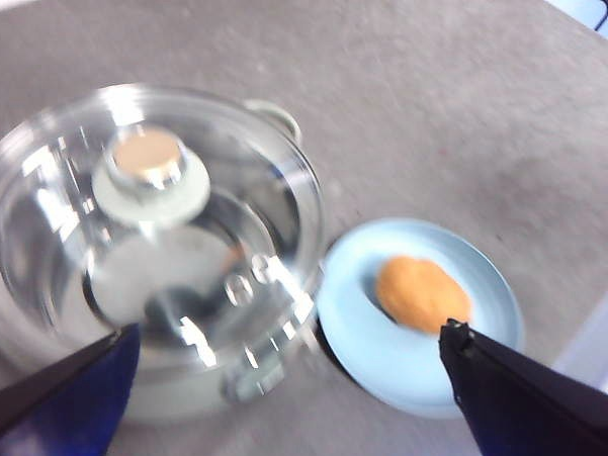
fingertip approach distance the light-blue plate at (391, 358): 24.5 cm
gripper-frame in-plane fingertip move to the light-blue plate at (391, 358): 9.1 cm to the right / 17.6 cm down
